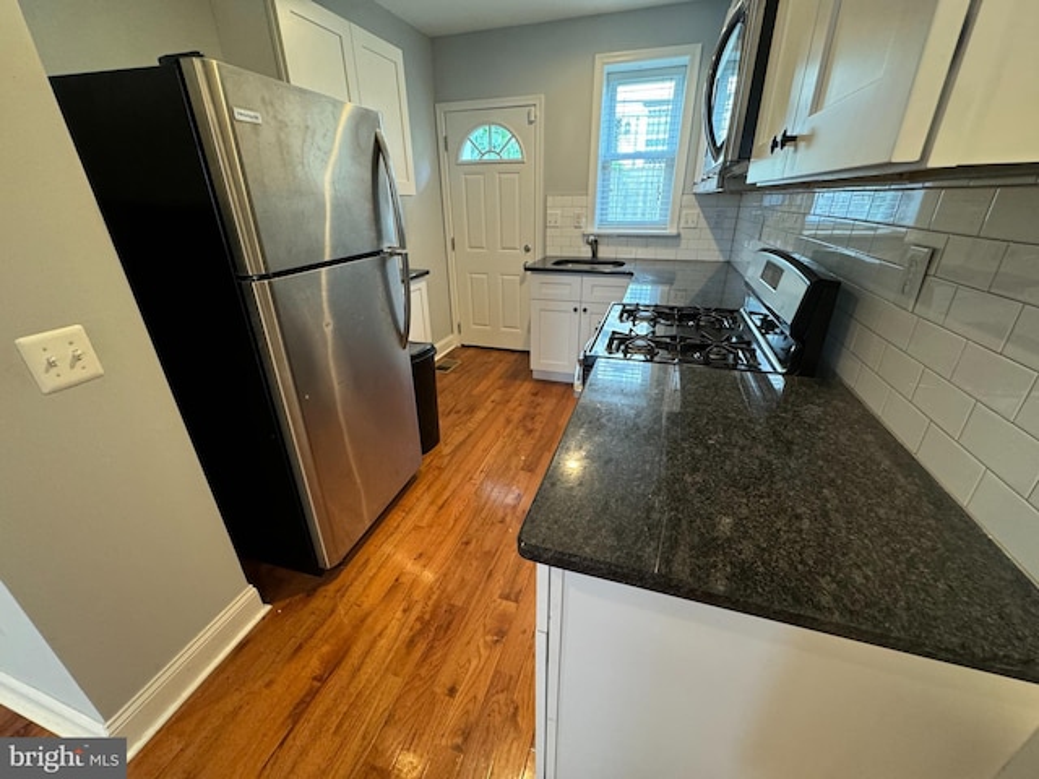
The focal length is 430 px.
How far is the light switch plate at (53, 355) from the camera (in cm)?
92.2
